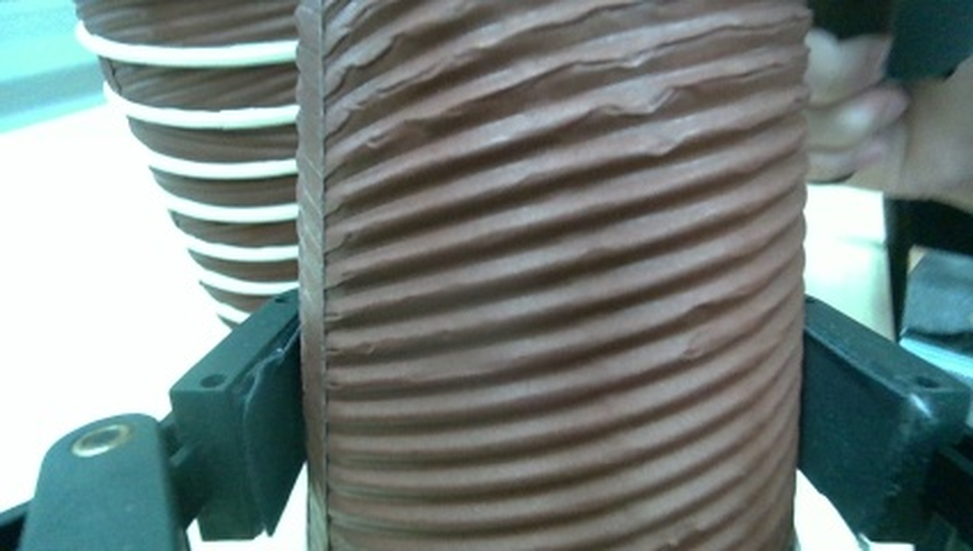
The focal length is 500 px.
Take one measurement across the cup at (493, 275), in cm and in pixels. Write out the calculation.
Real span ~ 6.2 cm
Endpoints: (324, 275), (802, 275)
Apparent span = 802 - 324 = 478 px
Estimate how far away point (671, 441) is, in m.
0.056
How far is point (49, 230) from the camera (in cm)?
28.7
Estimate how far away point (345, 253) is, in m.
0.061
